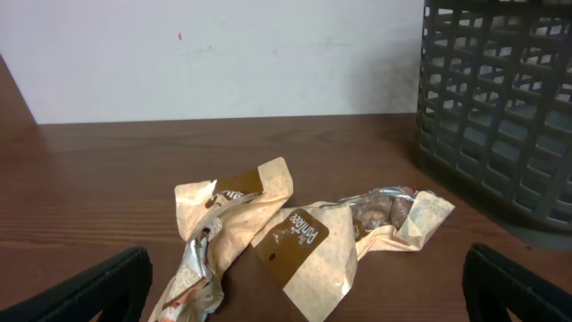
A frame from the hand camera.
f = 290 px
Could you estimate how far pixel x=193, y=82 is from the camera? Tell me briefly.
Estimated at 58.9 cm.

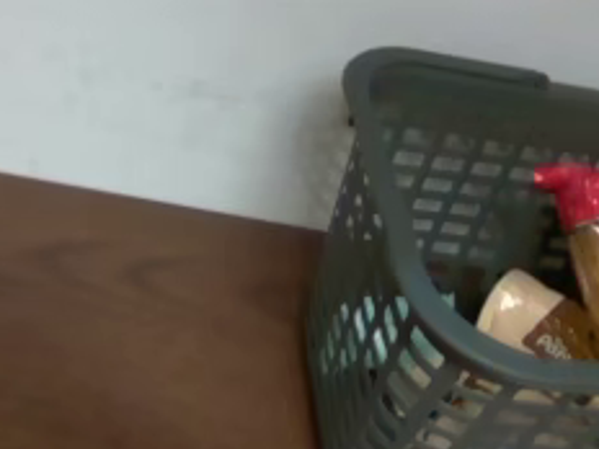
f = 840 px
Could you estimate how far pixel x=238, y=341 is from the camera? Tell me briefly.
Estimated at 76.3 cm.

